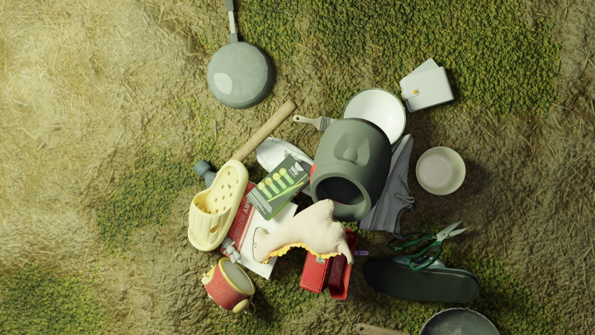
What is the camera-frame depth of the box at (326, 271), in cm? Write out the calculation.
Edge pixels: (347, 228), (331, 297)
Actual span across the view ≈ 17.1 cm
Span in the image = √((347 - 331)² + (297 - 228)²) = 71 px
Focal length ≈ 430 px
Distance from the camera = focal length × actual span / span in the image = 430 × 17.1 / 71 = 103.6 cm
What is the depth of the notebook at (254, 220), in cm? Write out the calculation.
Edge pixels: (290, 201), (260, 276)
Actual span across the view ≈ 20.2 cm
Span in the image = √((290 - 260)² + (276 - 201)²) = 81 px
Distance from the camera = focal length × actual span / span in the image = 430 × 20.2 / 81 = 107.2 cm
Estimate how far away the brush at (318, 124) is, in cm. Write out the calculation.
Edge pixels: (293, 115), (335, 121)
Actual span across the view ≈ 10.9 cm
Span in the image = √((335 - 293)² + (121 - 115)²) = 42 px
Distance from the camera = focal length × actual span / span in the image = 430 × 10.9 / 42 = 111.6 cm
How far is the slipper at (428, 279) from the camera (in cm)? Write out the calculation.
Edge pixels: (362, 271), (479, 288)
Actual span across the view ≈ 28.6 cm
Span in the image = √((479 - 362)² + (288 - 271)²) = 118 px
Distance from the camera = focal length × actual span / span in the image = 430 × 28.6 / 118 = 104.2 cm
